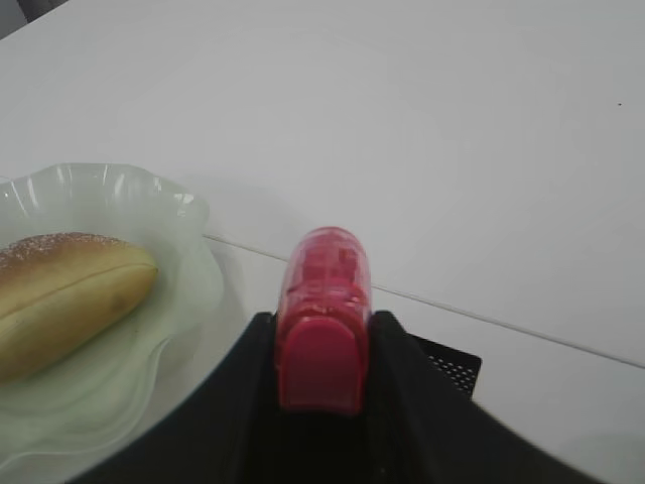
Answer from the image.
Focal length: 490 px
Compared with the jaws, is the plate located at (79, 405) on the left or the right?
Left, no doubt.

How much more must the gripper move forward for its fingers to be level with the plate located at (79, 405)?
It's 0.111 metres.

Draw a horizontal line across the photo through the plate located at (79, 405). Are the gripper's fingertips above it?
Yes.

